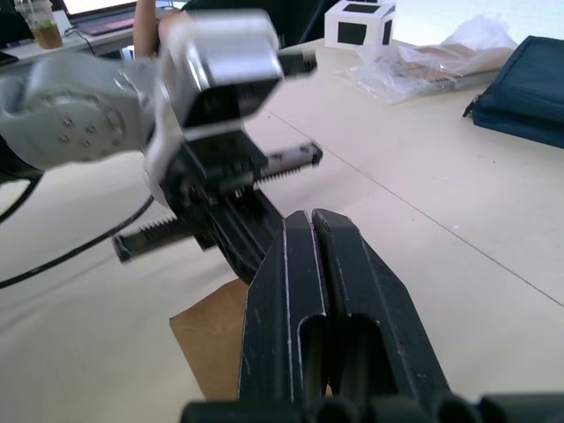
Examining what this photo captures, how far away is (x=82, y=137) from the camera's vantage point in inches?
7.81

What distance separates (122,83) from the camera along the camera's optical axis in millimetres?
195

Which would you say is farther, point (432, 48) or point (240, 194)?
point (432, 48)

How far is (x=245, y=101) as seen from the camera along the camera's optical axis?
15.1 cm

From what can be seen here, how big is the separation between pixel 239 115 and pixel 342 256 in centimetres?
11.3

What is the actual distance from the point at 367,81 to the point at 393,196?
28.3cm

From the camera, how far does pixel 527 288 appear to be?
0.844ft

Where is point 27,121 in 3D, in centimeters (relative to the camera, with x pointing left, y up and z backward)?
(13.5, 4.7, -18.2)

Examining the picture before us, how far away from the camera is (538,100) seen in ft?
1.205

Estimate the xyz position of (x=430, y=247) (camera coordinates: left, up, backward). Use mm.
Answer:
(-126, -32, -294)

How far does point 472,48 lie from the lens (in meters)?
0.499

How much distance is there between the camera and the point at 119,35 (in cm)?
106.0

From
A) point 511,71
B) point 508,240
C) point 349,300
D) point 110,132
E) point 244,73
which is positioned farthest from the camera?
point 511,71

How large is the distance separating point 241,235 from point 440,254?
0.655 ft

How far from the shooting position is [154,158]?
6.92 inches

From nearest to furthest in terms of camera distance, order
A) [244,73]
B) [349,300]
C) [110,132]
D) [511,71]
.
[349,300]
[244,73]
[110,132]
[511,71]

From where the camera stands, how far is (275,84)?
5.65 inches

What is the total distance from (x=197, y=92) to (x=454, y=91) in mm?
493

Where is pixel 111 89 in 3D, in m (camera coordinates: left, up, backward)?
(0.094, 0.067, -0.190)

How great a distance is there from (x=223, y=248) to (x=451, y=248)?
0.696ft

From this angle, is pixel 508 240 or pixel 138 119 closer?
pixel 138 119

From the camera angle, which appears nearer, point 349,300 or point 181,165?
point 349,300

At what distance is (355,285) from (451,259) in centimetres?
25.4
